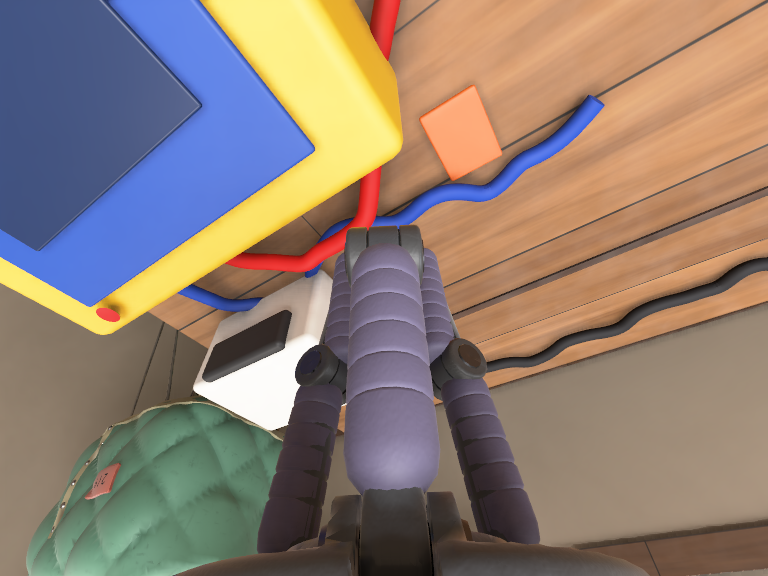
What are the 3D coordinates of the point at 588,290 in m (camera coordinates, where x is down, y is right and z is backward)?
(0.003, 0.261, -0.466)

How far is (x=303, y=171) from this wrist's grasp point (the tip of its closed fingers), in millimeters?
102

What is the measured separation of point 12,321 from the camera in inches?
36.31

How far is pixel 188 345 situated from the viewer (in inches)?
51.85

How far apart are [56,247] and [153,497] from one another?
17.25 inches

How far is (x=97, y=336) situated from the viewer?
107.5 cm

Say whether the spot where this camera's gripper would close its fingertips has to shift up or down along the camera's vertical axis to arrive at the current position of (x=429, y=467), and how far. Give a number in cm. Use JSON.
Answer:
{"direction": "down", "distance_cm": 3.2}

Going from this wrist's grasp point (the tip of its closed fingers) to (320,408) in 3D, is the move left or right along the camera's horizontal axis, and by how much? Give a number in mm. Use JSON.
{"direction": "left", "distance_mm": 18}

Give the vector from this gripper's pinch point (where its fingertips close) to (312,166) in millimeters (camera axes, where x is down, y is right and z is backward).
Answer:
(-59, -40, -70)

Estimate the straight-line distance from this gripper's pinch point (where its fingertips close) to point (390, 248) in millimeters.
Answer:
61

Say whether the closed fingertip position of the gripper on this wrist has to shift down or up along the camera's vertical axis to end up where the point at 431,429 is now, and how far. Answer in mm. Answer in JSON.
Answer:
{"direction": "down", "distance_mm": 28}

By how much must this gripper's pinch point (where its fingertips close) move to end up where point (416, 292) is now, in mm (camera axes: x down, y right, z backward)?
(9, 5, 65)

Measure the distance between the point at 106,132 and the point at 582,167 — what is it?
372 millimetres

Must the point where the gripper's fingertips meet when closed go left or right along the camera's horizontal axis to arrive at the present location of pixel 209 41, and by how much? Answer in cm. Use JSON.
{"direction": "left", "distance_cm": 7.6}

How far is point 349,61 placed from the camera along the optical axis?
171mm

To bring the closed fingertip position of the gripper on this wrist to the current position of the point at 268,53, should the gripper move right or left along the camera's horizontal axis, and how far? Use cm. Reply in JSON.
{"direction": "left", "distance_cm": 5.3}

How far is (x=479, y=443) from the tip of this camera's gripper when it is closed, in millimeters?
67

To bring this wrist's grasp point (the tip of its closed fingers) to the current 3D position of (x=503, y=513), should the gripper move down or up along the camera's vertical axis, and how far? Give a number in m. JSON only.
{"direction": "down", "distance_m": 0.059}

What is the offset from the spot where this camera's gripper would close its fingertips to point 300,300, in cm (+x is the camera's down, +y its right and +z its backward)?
(2.2, -9.3, -27.3)

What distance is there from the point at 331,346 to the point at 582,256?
16.01 inches
